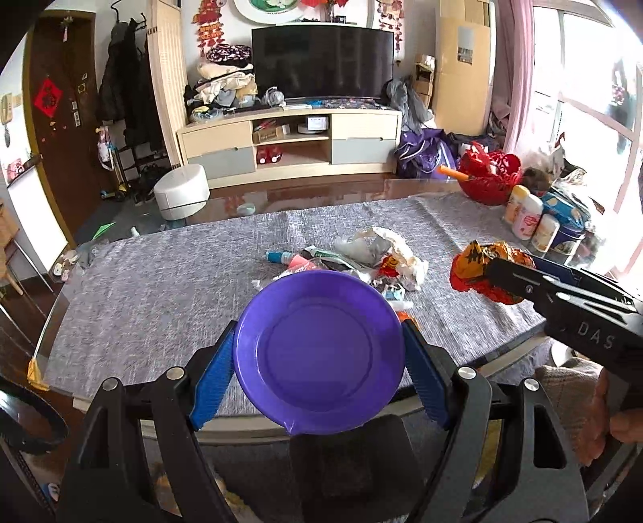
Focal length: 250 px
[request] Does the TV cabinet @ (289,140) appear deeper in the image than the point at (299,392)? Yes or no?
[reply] Yes.
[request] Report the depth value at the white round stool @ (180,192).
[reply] It's roughly 110.1 cm from the lens.
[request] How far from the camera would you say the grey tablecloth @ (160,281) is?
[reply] It's about 37.4 cm away.
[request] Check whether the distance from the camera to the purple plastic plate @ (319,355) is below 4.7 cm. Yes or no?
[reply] No.
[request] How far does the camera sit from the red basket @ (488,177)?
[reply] I'd estimate 50.0 cm.
